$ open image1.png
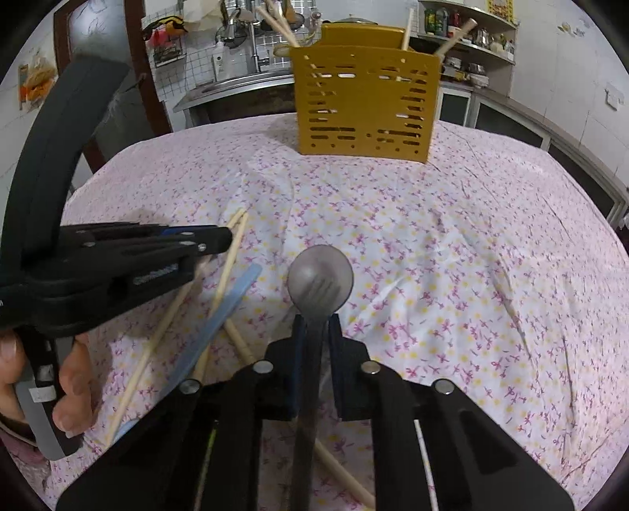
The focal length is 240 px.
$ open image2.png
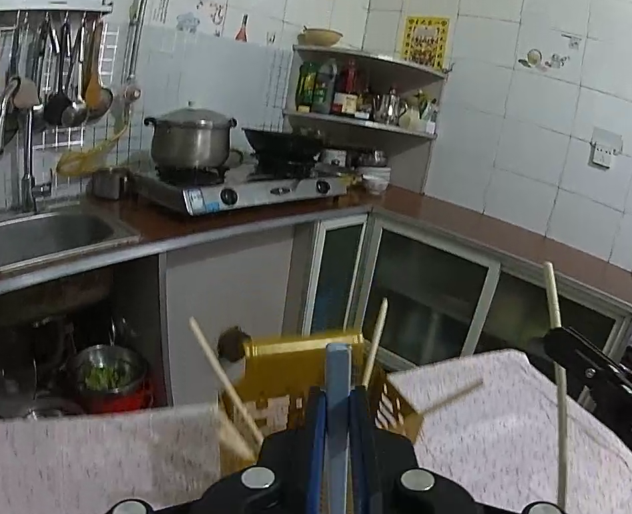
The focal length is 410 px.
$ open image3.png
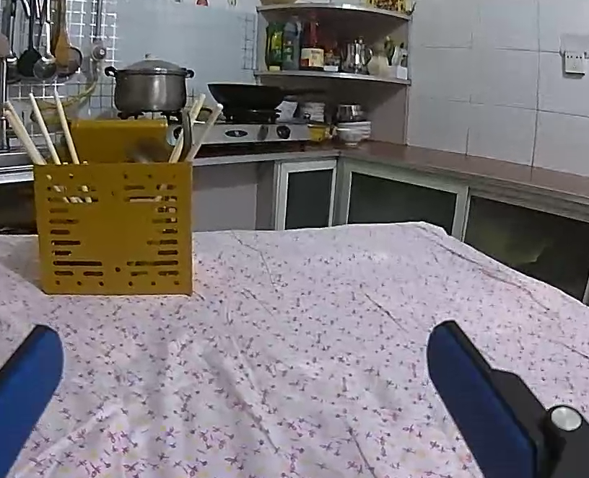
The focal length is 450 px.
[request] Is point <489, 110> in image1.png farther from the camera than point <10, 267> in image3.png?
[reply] yes
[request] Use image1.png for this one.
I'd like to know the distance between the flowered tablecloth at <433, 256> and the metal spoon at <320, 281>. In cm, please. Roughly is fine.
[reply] 9 centimetres
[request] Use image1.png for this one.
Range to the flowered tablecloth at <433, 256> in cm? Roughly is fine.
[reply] 16 centimetres
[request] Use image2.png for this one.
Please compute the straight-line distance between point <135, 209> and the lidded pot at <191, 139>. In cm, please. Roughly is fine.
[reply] 26 centimetres
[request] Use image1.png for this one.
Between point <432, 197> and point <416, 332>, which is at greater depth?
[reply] point <432, 197>
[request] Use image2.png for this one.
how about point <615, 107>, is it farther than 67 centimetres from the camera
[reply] yes
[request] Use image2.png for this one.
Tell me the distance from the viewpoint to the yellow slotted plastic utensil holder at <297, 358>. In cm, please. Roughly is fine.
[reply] 33 centimetres
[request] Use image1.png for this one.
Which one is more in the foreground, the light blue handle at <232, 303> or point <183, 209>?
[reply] the light blue handle at <232, 303>
